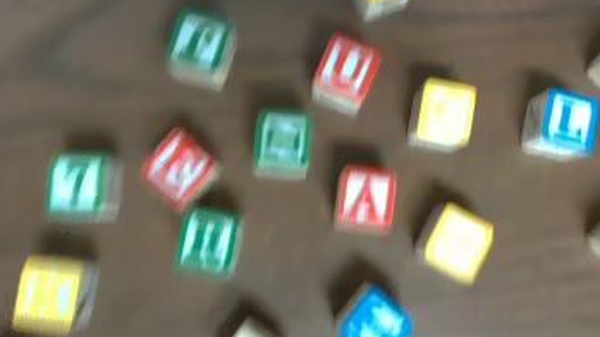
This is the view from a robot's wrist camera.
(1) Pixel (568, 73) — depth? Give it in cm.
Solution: 35 centimeters.
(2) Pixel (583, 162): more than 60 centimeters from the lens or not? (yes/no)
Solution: No.
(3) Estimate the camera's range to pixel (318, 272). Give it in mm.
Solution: 328 millimeters.
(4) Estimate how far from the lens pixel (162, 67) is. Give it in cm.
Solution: 34 centimeters.
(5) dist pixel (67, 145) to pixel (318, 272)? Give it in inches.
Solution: 7 inches.
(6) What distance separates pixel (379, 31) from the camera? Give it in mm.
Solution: 347 millimeters.
